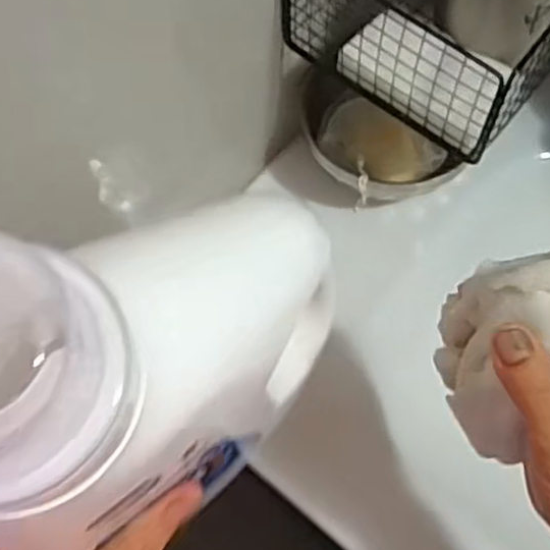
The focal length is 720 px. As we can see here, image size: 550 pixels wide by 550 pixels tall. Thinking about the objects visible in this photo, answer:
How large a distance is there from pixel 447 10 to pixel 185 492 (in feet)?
1.089

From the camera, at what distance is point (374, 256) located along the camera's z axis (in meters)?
0.556

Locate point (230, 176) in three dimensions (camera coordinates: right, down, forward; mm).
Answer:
(-33, -74, 539)

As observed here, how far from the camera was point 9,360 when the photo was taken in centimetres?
14.2

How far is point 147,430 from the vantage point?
0.663 feet

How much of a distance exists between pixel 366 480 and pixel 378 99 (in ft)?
0.800

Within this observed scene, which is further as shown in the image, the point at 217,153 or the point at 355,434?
the point at 217,153

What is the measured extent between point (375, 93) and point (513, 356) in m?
0.219

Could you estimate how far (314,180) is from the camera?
1.822 feet

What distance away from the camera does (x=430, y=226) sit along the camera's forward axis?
1.811ft

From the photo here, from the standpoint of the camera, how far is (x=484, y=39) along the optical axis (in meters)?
0.447

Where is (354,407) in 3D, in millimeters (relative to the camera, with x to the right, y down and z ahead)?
(53, 87, 486)

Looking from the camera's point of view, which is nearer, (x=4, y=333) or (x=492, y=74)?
(x=4, y=333)

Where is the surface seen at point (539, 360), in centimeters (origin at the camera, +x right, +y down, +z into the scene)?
(10.4, 3.3, 28.6)

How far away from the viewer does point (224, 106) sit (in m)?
0.524

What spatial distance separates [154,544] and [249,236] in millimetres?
118

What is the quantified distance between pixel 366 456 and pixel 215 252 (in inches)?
11.52

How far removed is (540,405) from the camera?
28.5 cm

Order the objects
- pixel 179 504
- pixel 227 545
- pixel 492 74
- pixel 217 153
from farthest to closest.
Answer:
1. pixel 227 545
2. pixel 217 153
3. pixel 492 74
4. pixel 179 504

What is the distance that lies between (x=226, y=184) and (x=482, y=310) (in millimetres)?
264

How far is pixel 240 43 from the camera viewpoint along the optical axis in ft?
1.682

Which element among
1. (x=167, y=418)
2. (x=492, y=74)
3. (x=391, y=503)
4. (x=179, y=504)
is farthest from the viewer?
(x=391, y=503)

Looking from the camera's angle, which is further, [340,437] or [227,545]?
[227,545]
